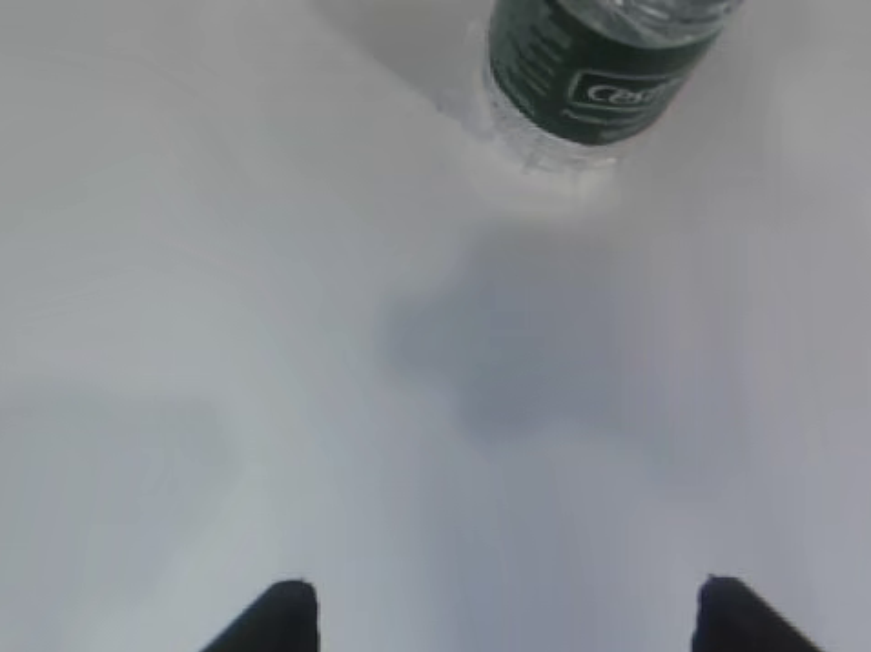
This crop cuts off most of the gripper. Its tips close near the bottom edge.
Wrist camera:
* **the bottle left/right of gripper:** right
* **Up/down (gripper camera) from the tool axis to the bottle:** up
